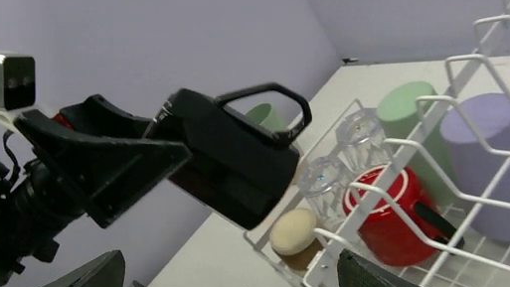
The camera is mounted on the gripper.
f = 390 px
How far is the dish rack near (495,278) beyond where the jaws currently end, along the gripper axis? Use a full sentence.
In the pointing direction, the distance still to close between the jaws and the dish rack near (495,278) is 11.7 cm.
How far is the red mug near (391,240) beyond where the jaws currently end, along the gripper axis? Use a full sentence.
In the pointing direction, the distance still to close between the jaws and the red mug near (391,240) is 14.9 cm.
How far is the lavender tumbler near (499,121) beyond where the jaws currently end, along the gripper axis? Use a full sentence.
In the pointing direction, the distance still to close between the jaws and the lavender tumbler near (499,121) is 16.9 cm.
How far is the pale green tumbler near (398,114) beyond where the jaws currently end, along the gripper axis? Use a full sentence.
In the pointing direction, the distance still to close between the jaws and the pale green tumbler near (398,114) is 24.5 cm.
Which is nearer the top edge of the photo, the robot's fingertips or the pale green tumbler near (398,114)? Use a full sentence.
The pale green tumbler near (398,114) is closer to the top edge than the robot's fingertips.
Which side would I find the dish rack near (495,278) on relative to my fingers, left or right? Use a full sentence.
Relative to the end effector, the dish rack near (495,278) falls on the right.
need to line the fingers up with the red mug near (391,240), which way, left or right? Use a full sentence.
From the hand's current position, the red mug near (391,240) is to the right.
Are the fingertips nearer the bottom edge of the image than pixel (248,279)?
No.
